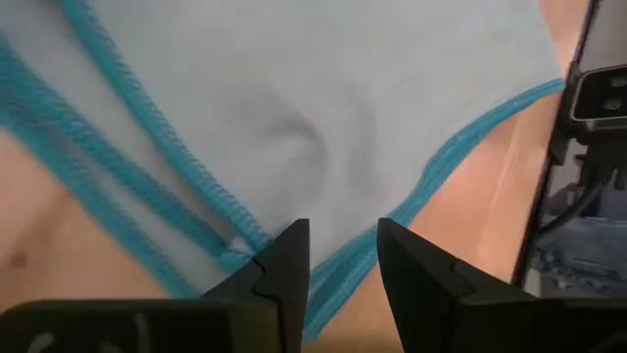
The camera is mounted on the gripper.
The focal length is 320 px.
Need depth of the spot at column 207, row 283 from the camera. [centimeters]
Its depth is about 10.1 centimeters.
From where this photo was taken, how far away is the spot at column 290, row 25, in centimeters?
Around 11.6 centimeters.
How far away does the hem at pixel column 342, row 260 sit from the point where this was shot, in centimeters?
Roughly 12.8 centimeters from the viewpoint.
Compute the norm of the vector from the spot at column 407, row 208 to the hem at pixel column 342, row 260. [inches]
I'd say 1.6 inches.
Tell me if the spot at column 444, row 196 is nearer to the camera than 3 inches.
Nope
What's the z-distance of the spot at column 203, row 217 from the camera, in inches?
About 4.0 inches.
